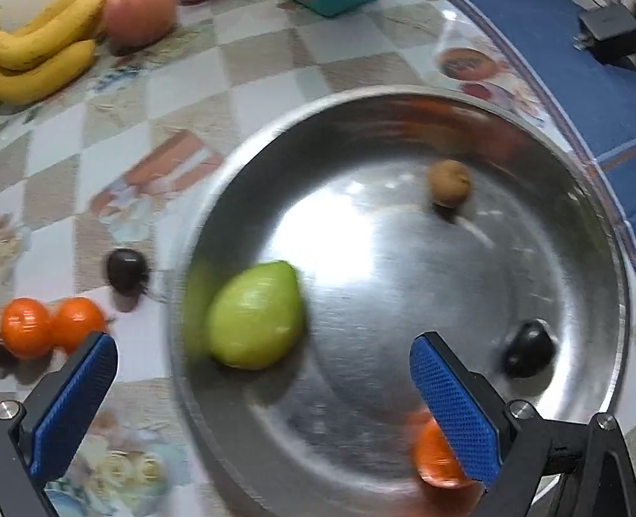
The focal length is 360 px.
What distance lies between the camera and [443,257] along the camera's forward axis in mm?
180

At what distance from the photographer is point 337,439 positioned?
15.5 cm

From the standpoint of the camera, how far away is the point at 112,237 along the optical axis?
19.9cm

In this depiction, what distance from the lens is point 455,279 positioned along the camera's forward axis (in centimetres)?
17.6

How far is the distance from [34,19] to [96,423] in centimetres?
40.5

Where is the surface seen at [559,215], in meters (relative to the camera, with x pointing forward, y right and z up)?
(0.167, 0.138, 0.021)

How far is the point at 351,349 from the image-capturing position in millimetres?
169

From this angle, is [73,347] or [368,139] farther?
[368,139]

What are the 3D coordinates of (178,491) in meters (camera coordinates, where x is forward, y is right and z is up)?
(0.147, -0.067, -0.125)

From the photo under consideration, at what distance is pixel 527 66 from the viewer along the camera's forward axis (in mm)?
222

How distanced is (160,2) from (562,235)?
1.170ft

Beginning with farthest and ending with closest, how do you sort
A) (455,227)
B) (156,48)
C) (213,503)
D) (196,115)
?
(156,48), (196,115), (455,227), (213,503)

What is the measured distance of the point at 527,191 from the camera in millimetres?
178

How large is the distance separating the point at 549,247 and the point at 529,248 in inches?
0.53

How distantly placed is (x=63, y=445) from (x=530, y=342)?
0.585ft

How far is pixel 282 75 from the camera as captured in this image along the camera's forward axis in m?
0.23

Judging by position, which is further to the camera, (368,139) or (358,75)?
(358,75)

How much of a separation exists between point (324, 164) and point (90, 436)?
0.691 feet

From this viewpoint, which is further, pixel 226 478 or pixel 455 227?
pixel 455 227

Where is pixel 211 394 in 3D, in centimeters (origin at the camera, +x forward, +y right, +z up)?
(14.4, -4.5, -6.1)

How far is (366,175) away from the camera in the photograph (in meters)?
0.20

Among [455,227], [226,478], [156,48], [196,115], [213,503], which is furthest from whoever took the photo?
[156,48]

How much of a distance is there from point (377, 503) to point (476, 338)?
0.09 m
